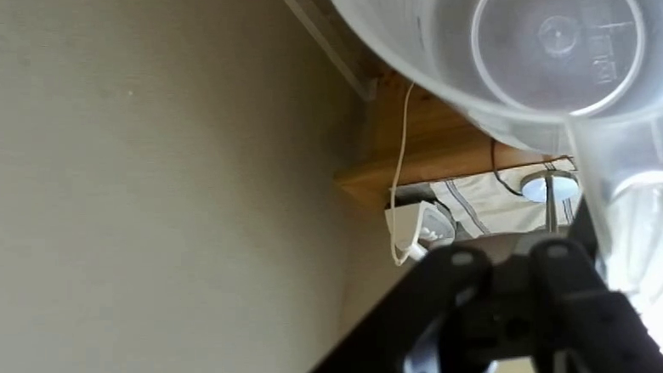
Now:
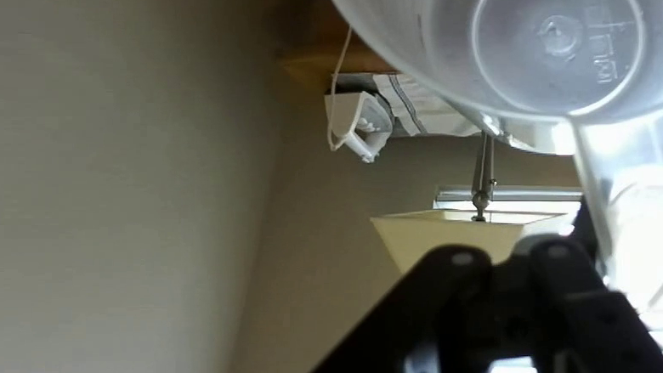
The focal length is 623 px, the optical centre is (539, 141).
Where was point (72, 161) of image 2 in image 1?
[146, 313]
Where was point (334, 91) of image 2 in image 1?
[394, 205]
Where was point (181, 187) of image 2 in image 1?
[253, 322]
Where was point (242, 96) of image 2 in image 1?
[306, 221]
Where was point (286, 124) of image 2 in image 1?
[350, 242]
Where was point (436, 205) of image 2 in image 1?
hidden
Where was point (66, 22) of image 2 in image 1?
[134, 176]
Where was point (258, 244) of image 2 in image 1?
hidden
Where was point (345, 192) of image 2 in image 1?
hidden
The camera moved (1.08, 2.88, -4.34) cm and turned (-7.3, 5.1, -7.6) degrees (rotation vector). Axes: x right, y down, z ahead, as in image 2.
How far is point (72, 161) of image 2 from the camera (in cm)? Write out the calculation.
In image 1: (146, 313)
Lens distortion: small
Without the rotation = (146, 313) rotated by (7.3, -5.1, 7.6) degrees = (58, 180)
Disparity in y = 180 - 161 = 19 px
Pixels from centre = 180 - 141 = 39 px
Depth = (focal length * move down - pixels from centre * move ahead) / disparity = (623 * 2.88 - 39 * (-4.34)) / 19 = (1794.24 - (-169.26)) / 19 = 1963.5 / 19 = 103.3 cm
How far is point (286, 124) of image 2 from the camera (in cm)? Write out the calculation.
In image 1: (350, 242)
Lens distortion: small
Without the rotation = (350, 242) rotated by (7.3, -5.1, 7.6) degrees = (283, 134)
Disparity in y = 134 - 124 = 10 px
Pixels from centre = 134 - 141 = -7 px
Depth = (focal length * move down - pixels from centre * move ahead) / disparity = (623 * 2.88 - (-7) * (-4.34)) / 10 = (1794.24 - 30.38) / 10 = 1763.86 / 10 = 176.4 cm
